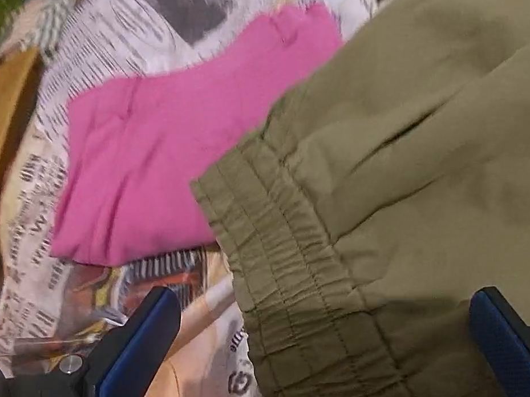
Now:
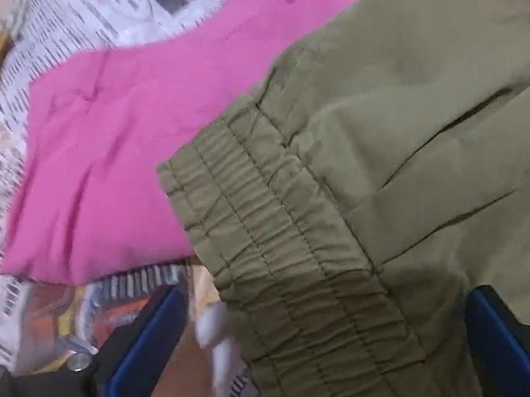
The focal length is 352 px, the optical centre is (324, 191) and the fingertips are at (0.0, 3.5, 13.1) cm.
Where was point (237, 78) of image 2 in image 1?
[245, 108]
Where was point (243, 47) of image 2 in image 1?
[251, 81]
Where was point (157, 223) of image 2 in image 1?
[184, 218]
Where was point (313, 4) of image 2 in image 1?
[305, 49]
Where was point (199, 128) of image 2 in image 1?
[218, 151]
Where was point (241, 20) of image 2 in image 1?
[248, 58]
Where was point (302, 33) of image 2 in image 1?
[295, 77]
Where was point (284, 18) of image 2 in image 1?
[283, 59]
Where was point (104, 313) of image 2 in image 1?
[135, 288]
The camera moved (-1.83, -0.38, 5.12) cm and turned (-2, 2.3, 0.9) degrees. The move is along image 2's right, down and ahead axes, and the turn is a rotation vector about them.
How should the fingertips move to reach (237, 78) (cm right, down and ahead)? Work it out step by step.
Same point in image 1: (245, 108)
Lens distortion: too large to triangulate
Estimated depth: about 17.7 cm
Right of the camera: about -4.7 cm
Down from the camera: about -6.1 cm
Offset = (right, down, depth) - fingertips = (-4.7, -6.1, 17.7) - (0.0, 3.5, 13.1) = (-4.7, -9.6, 4.6) cm
Between the fingers? no
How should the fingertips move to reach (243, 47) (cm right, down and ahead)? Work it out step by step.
Same point in image 1: (251, 81)
Lens distortion: too large to triangulate
Estimated depth: about 18.5 cm
Right of the camera: about -4.6 cm
Down from the camera: about -8.3 cm
Offset = (right, down, depth) - fingertips = (-4.6, -8.3, 18.5) - (0.0, 3.5, 13.1) = (-4.6, -11.8, 5.4) cm
Between the fingers? no
